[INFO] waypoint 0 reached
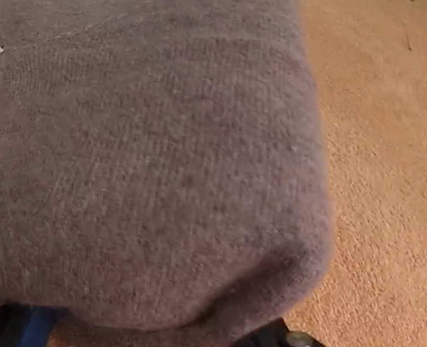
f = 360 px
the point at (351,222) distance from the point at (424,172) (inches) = 2
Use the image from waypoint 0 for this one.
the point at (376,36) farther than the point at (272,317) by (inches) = 5
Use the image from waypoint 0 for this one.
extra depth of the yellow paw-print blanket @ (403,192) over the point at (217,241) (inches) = 3
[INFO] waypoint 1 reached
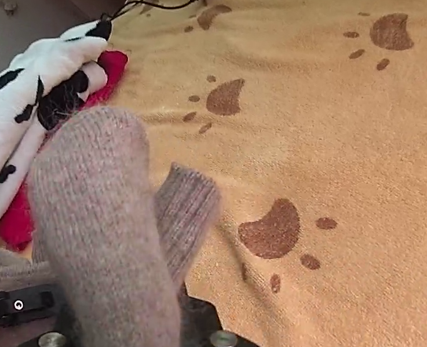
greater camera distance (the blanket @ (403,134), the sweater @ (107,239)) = blanket
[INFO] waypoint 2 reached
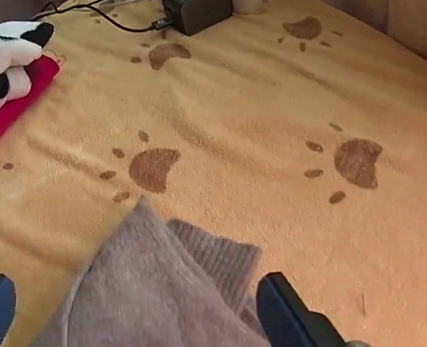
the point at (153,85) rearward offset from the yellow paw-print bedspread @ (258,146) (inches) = 2
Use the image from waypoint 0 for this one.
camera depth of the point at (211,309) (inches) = 3
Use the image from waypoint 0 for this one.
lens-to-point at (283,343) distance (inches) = 3
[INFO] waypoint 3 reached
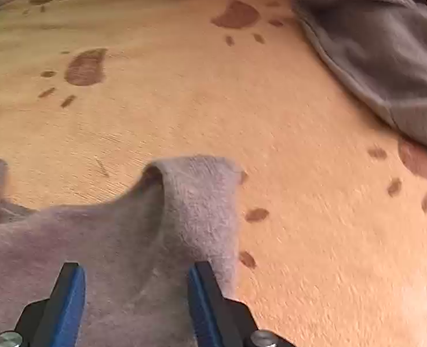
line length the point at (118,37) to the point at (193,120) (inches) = 5
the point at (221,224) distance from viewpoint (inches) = 6
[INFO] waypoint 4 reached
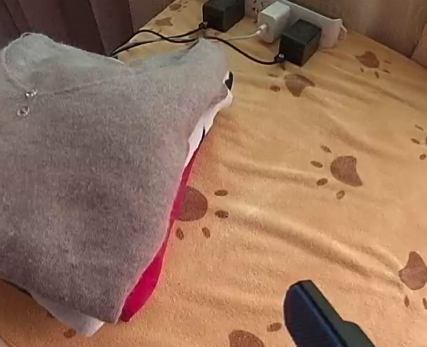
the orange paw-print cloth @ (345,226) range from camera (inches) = 14
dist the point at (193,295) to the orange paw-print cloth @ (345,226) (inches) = 7
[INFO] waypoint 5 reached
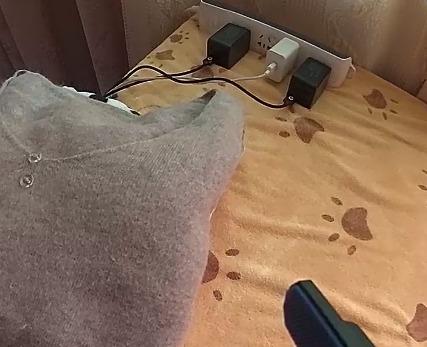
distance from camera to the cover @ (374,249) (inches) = 14
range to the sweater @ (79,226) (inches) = 8
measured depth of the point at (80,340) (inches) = 7
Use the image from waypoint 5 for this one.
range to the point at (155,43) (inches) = 24
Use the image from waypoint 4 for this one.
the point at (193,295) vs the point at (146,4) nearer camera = point at (193,295)
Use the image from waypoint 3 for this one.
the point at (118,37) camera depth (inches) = 11
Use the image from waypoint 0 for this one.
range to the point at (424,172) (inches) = 6
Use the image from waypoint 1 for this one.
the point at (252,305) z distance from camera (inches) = 8
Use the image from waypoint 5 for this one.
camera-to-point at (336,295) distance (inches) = 13
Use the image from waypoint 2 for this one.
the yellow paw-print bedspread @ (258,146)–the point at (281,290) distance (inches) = 7
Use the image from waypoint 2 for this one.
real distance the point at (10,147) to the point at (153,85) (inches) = 6
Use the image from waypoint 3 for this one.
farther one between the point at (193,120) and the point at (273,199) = point at (193,120)
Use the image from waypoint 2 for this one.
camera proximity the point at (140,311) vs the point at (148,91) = point at (140,311)
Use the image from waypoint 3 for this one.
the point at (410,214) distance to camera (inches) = 7
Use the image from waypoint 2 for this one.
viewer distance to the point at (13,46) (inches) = 11
